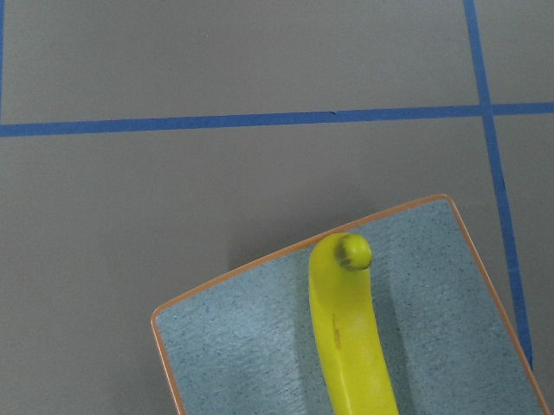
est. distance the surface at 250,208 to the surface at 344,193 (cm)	7.8
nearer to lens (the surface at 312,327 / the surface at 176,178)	surface at 312,327
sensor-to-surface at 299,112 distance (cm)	33.5
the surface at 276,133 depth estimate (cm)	33.1
